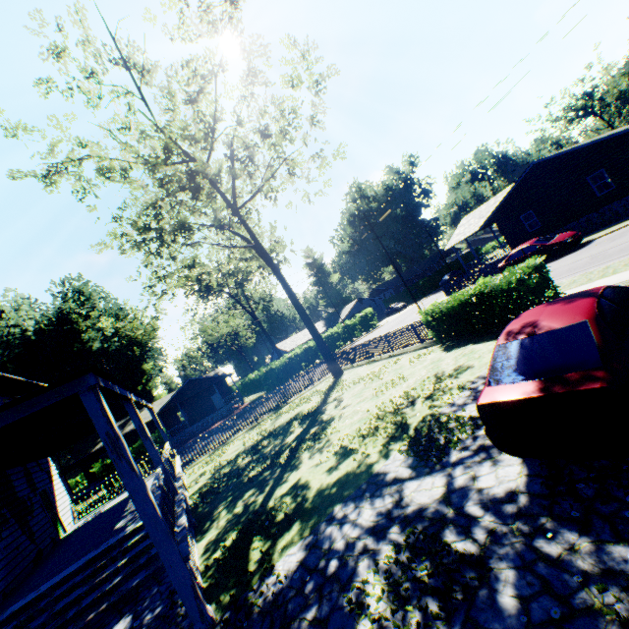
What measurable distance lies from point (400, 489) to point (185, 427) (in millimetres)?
40843

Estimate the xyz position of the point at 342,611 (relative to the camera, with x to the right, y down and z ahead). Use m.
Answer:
(0.35, 3.67, 3.88)

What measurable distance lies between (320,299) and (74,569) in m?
72.2

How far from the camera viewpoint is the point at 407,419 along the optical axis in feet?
27.7

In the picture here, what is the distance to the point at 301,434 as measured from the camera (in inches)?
499

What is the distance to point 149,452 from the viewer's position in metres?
9.30

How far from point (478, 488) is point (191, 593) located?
465cm

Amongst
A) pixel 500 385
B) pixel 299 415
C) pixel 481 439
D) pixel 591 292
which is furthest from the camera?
pixel 299 415

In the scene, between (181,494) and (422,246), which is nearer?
(181,494)

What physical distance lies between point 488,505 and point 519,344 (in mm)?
2302

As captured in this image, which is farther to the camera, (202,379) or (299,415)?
(202,379)

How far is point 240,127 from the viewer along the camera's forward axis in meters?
16.8

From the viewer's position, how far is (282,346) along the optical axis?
195ft

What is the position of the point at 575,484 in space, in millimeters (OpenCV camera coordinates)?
(3111, 2021, 3750)

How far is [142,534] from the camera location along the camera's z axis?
808 centimetres

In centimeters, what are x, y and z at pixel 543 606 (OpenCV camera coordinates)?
(206, 262, 282)

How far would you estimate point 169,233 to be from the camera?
861 inches

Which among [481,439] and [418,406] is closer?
[481,439]

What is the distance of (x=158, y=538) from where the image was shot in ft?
16.0

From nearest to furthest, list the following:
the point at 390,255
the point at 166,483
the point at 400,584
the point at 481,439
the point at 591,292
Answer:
the point at 400,584 → the point at 591,292 → the point at 481,439 → the point at 166,483 → the point at 390,255

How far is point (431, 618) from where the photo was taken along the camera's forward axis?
3.23 metres

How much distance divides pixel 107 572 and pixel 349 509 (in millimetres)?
6256

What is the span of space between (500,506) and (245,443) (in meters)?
14.8
